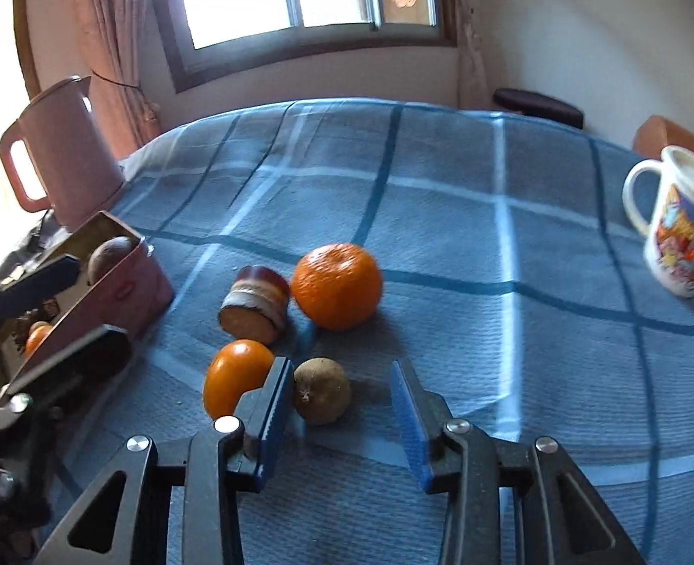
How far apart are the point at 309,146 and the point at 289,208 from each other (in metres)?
0.087

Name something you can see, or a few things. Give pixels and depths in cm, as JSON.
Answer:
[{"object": "banded brown cut fruit", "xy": [256, 310], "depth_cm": 14.0}, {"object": "big mandarin", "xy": [336, 285], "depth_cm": 14.3}, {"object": "pink tin box", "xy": [136, 272], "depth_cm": 16.1}, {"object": "brown kiwi", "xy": [321, 390], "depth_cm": 11.4}, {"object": "smaller orange fruit", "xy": [233, 375], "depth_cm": 11.1}, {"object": "purple passion fruit", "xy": [109, 254], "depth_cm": 16.3}]

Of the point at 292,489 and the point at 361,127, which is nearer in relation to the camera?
the point at 292,489

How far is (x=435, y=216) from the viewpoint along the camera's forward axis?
0.221 meters

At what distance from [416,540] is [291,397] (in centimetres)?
7.6

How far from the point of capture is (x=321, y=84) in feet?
3.964

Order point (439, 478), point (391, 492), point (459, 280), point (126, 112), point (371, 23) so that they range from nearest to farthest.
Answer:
point (439, 478), point (391, 492), point (459, 280), point (126, 112), point (371, 23)

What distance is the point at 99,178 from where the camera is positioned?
0.323 metres

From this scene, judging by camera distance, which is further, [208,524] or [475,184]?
[475,184]

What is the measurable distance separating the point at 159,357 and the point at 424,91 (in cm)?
201.1

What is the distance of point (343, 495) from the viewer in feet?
0.330

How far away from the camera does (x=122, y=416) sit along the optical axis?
124 millimetres

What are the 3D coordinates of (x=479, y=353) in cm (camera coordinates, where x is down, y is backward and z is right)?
(3.4, -13.7, 6.4)

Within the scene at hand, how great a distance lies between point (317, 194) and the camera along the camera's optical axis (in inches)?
9.90

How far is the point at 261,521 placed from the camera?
0.093 metres

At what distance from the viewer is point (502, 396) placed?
116mm

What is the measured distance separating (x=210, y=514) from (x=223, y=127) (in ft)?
1.334

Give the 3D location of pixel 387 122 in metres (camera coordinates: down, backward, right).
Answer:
(-0.158, -0.272, 0.041)
